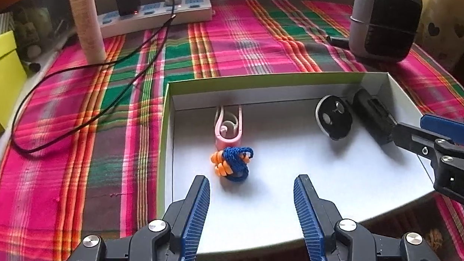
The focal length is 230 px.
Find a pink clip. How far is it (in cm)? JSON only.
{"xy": [227, 125], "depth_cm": 19.0}
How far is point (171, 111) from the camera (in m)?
0.196
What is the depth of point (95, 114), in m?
0.208
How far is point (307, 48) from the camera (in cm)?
31.3
